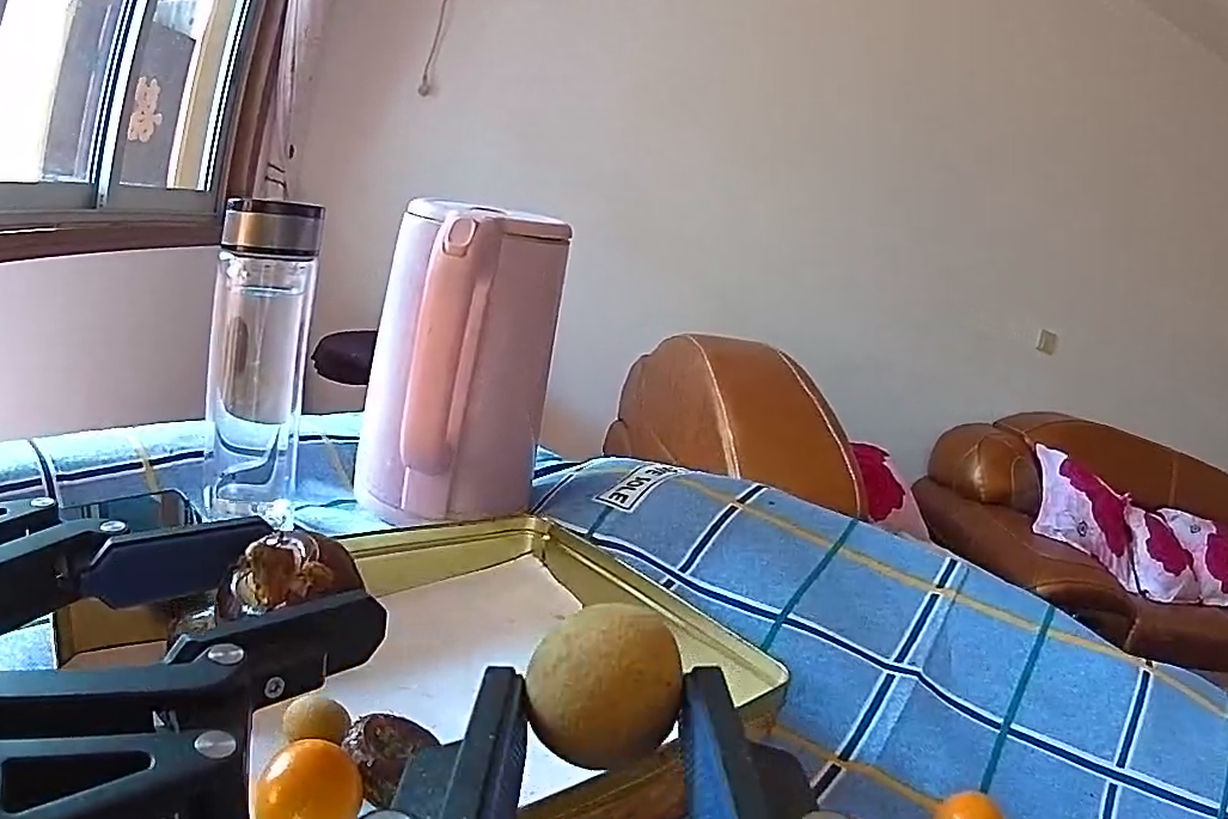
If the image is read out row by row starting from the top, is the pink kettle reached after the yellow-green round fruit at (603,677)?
no
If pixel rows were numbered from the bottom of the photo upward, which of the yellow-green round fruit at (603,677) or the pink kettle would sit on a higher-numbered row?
the pink kettle
